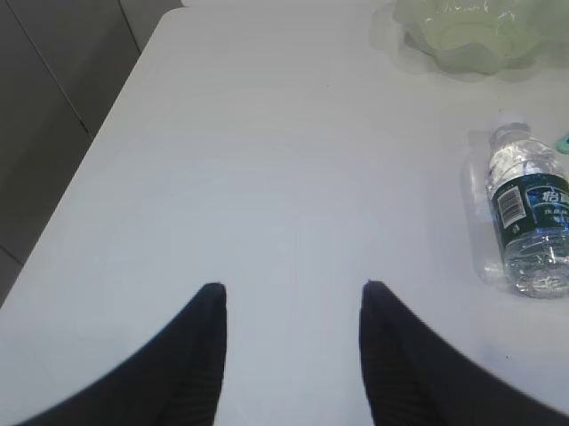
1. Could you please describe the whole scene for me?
A clear plastic bottle with a dark green label lies on a mostly empty white tabletop, toward the right side. A pale green dish-like object with a wavy edge is partly visible at the top right, and a small bit of something teal shows at the right edge. Two dark gripper fingers reach in from the bottom, and a dark grey area lies beyond the table on the left.
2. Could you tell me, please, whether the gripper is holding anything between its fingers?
No, it's empty.
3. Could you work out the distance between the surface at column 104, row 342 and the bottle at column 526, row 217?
0.347 meters
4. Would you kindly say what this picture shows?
It shows a robot gripper's dark fingers over a white table with a labelled plastic bottle and part of a pale green, wavy-edged dish-like object.
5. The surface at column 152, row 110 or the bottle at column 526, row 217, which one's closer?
the bottle at column 526, row 217
